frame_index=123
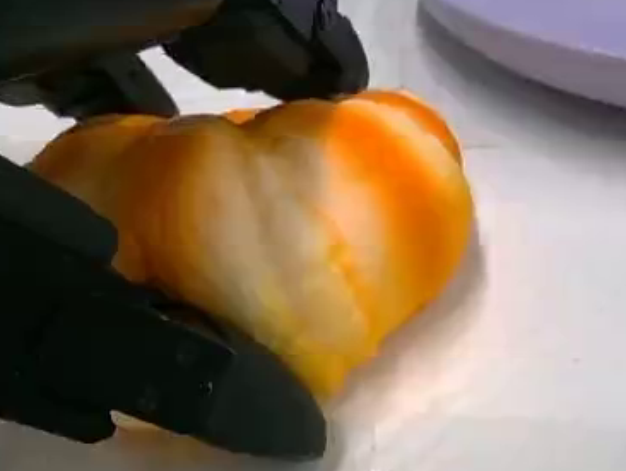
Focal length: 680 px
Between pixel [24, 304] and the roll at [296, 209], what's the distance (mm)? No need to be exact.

49 millimeters

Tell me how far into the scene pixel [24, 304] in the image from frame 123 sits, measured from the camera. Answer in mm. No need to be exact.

83 millimeters

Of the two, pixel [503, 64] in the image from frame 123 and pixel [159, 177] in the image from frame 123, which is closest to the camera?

Pixel [159, 177] in the image from frame 123

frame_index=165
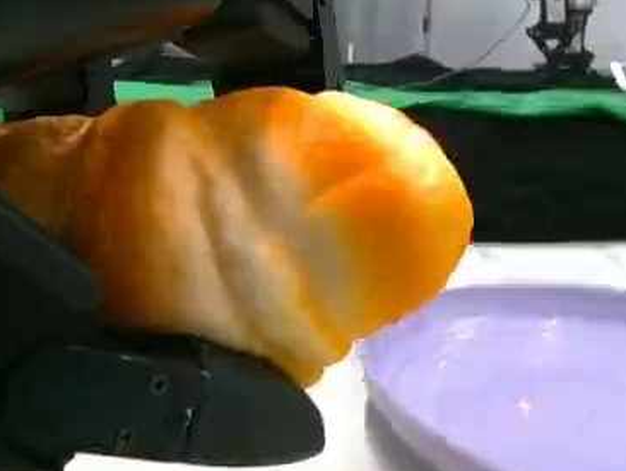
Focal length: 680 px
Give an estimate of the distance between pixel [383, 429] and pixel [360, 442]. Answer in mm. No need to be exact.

14 millimeters

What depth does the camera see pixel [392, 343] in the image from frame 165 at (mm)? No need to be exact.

293 millimeters

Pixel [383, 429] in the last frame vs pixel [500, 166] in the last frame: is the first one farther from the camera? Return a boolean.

False

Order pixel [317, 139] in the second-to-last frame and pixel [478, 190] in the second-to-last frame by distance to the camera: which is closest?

Pixel [317, 139] in the second-to-last frame

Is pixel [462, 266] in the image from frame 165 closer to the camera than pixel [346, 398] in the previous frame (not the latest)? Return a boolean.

False

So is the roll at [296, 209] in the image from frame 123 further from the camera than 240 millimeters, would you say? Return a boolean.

False

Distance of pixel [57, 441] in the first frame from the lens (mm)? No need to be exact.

134 millimeters

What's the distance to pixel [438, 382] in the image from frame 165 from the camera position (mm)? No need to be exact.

288 millimeters

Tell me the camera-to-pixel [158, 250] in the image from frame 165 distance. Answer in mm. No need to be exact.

99 millimeters

